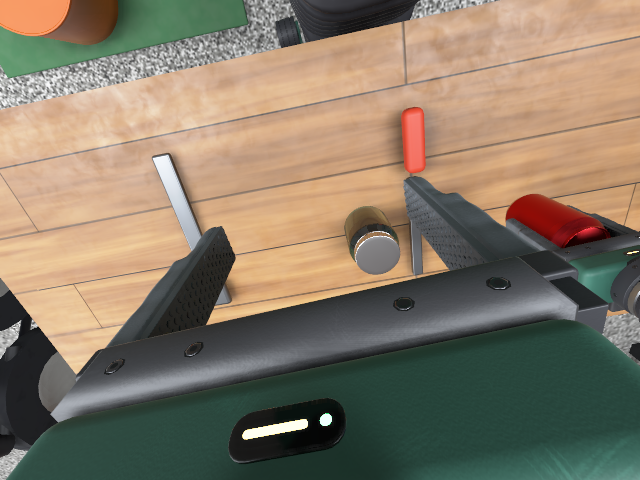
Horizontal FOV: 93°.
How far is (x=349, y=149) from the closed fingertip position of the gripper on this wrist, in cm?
41.0

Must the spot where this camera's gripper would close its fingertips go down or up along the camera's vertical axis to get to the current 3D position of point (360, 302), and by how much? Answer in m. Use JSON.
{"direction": "down", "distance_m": 0.027}

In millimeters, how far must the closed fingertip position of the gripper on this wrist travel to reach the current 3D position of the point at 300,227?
443

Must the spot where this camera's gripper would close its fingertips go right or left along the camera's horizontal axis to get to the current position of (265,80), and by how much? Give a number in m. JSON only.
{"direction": "left", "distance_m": 0.088}

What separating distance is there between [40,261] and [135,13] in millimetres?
1020

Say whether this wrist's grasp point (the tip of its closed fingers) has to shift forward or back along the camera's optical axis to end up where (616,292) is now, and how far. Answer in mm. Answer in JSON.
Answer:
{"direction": "forward", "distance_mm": 105}

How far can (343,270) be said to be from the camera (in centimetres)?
67.6

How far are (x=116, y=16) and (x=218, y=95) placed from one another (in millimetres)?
1029

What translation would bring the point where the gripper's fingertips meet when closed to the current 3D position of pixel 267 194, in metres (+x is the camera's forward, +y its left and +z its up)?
(0.409, 0.100, 0.078)

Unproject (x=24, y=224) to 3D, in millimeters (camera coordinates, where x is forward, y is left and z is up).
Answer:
(608, 594, 31)

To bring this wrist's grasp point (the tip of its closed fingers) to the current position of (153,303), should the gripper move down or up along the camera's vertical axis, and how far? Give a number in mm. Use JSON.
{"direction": "down", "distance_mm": 37}

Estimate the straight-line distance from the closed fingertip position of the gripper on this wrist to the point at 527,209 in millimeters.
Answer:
371

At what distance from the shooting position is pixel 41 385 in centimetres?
142.1

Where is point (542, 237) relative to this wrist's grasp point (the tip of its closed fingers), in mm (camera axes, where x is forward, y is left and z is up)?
(190, -279, -9)

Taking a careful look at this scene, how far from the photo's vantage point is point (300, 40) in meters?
0.98

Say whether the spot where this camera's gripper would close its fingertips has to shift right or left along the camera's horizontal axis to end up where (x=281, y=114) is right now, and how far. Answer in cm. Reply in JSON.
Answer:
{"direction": "left", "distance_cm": 6.5}

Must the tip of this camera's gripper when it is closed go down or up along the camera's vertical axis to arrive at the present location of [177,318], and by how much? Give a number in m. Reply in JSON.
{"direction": "down", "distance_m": 0.042}

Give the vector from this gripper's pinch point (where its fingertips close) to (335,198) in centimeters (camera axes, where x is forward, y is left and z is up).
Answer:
(41.6, -3.4, 7.1)

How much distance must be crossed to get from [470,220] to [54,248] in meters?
0.80

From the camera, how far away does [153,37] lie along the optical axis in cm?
116.5
